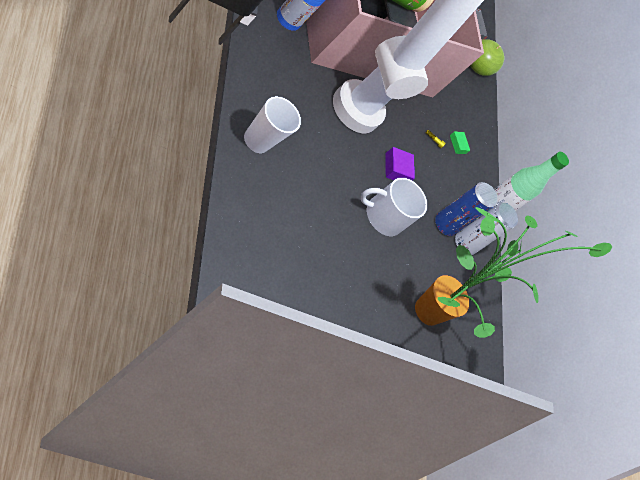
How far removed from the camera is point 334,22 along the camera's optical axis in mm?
2362

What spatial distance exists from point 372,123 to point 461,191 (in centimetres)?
24.8

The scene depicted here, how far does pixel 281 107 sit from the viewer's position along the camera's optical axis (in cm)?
220.6

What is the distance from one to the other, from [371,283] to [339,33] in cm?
48.5

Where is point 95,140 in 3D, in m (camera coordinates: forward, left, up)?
(2.856, 0.520, 0.231)

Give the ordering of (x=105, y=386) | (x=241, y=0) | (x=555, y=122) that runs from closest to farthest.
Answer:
1. (x=241, y=0)
2. (x=105, y=386)
3. (x=555, y=122)

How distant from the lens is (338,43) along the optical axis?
236.5 centimetres

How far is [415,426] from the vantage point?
2.257 m

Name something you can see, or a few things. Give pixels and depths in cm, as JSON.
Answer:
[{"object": "mug", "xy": [395, 206], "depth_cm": 225.1}, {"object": "bottle", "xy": [529, 181], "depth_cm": 236.9}]

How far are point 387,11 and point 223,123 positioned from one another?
0.452m

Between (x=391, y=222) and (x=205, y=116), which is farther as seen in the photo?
(x=205, y=116)

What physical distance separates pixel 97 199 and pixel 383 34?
0.817 meters

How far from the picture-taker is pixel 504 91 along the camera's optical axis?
324.2 cm

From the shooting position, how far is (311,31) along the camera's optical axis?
2.433 meters

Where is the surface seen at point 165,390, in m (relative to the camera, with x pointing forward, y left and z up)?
(2.192, 0.275, -0.268)

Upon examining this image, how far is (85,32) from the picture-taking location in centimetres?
298.3

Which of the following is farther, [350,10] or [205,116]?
[205,116]

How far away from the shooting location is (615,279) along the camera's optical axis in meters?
2.594
